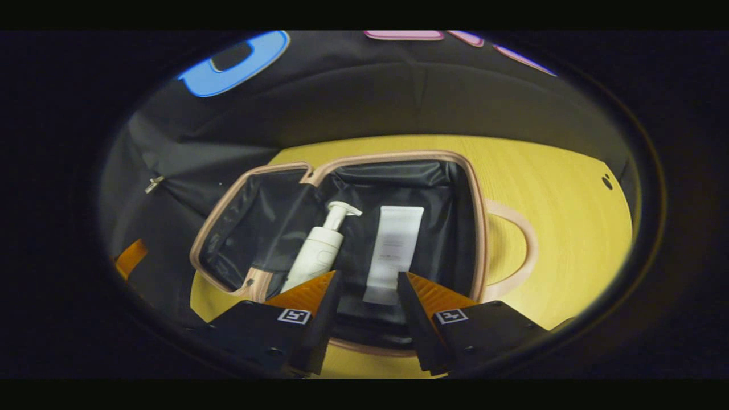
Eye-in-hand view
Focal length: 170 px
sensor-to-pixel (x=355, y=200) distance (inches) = 10.4
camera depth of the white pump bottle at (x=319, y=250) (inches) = 7.8
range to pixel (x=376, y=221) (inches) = 9.4
